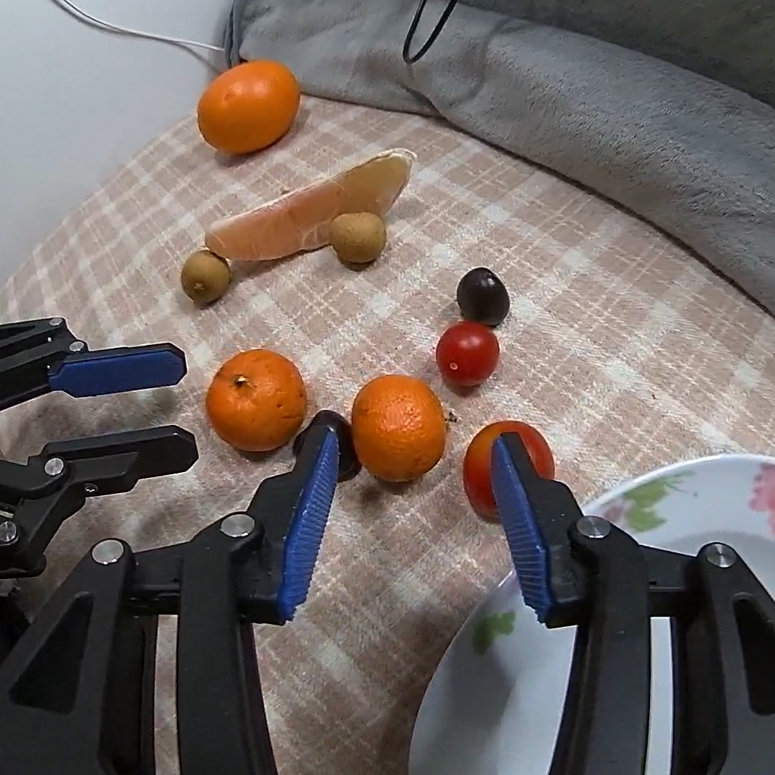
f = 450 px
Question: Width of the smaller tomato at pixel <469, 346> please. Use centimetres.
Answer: 2.3 centimetres or so.

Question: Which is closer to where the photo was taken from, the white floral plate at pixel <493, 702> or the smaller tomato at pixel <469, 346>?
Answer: The white floral plate, by the look of it.

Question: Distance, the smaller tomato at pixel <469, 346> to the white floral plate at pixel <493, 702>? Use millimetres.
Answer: About 122 millimetres, straight-line.

